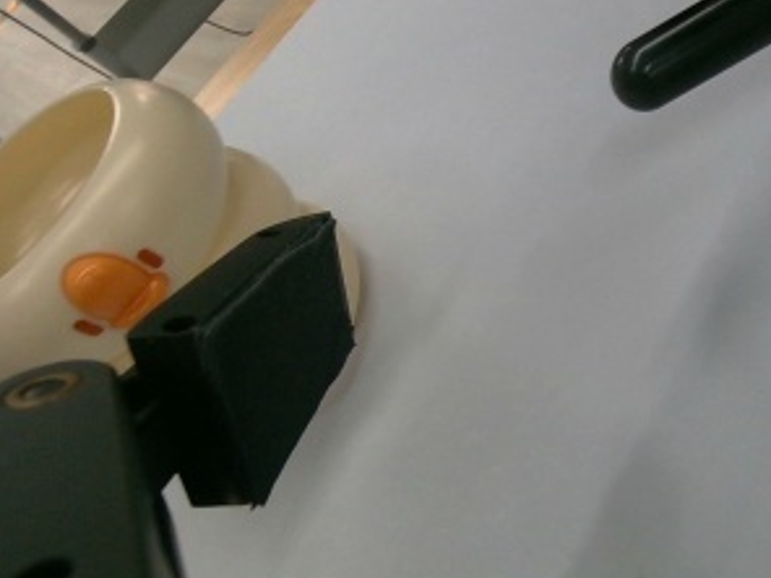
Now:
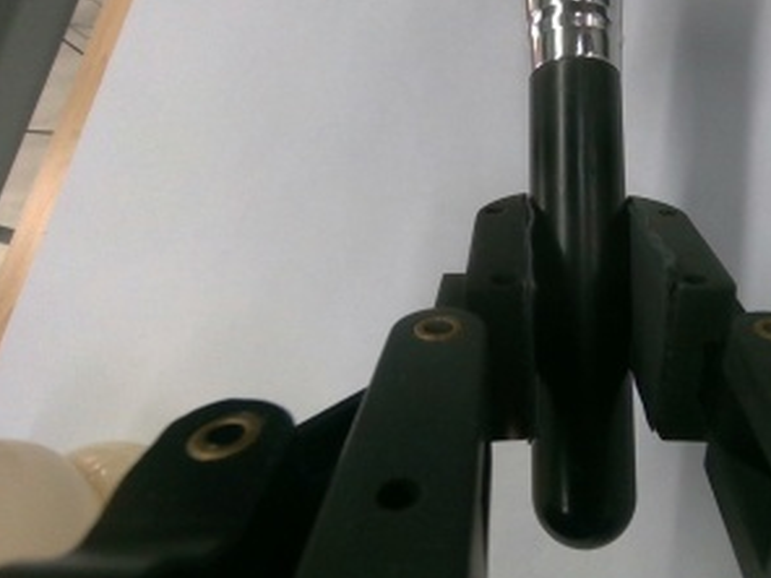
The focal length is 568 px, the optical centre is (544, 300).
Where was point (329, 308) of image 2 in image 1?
[511, 151]
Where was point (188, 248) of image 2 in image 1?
[396, 87]
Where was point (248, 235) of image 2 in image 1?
[453, 87]
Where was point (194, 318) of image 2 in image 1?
[385, 138]
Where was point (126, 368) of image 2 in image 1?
[312, 163]
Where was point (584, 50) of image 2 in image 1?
out of view
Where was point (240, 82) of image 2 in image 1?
out of view
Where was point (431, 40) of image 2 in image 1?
out of view
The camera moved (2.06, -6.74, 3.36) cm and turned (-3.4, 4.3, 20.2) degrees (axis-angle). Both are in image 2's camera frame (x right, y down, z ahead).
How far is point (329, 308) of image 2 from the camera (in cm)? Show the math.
In image 1: (511, 151)
Lens distortion: small
Without the rotation = (511, 151) rotated by (3.4, -4.3, -20.2) degrees = (411, 142)
Parallax in y = 142 − 308 = -166 px
Pixels from centre = 142 − 300 = -158 px
Depth = (focal length × move down − pixels from centre × move ahead) / parallax = (568 × (-6.74) − (-158) × 3.36) / (-166) = (-3828.32 − (-530.88)) / (-166) = -3297.44 / (-166) = 19.9 cm
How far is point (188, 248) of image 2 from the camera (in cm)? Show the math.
In image 1: (396, 87)
Lens distortion: small
Without the rotation = (396, 87) rotated by (3.4, -4.3, -20.2) degrees = (272, 118)
Parallax in y = 118 − 248 = -130 px
Pixels from centre = 118 − 300 = -182 px
Depth = (focal length × move down − pixels from centre × move ahead) / parallax = (568 × (-6.74) − (-182) × 3.36) / (-130) = (-3828.32 − (-611.52)) / (-130) = -3216.8 / (-130) = 24.7 cm
